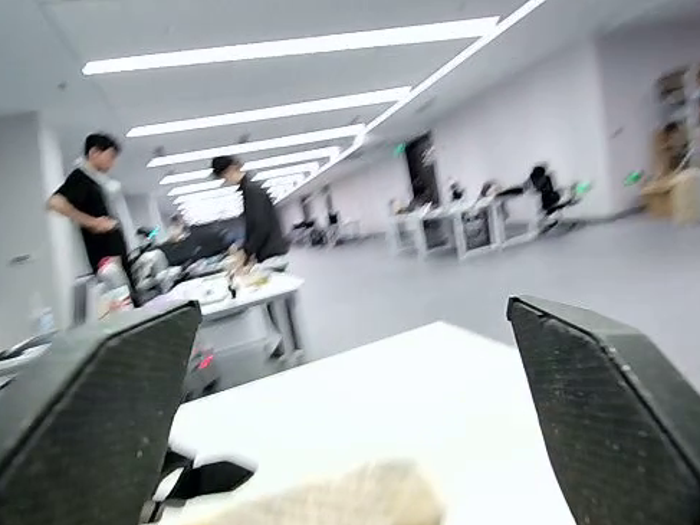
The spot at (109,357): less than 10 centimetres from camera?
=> Yes.
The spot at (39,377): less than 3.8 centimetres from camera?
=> No.
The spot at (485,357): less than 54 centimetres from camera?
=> No.
